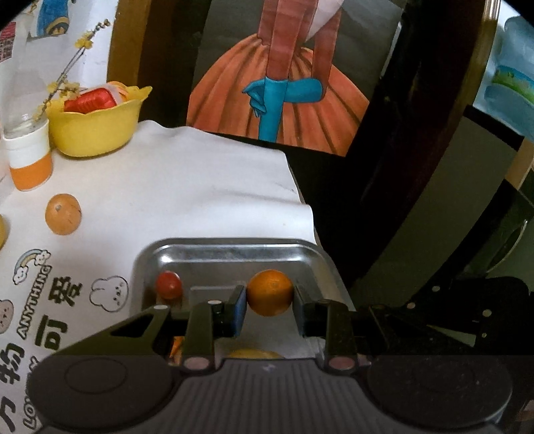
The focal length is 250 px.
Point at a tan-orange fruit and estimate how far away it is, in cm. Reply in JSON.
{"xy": [269, 291], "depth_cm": 15.2}
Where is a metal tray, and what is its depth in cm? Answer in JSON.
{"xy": [210, 267], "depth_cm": 24.5}
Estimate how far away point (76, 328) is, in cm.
15.1
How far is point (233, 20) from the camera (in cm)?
50.4
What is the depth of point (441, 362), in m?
0.05
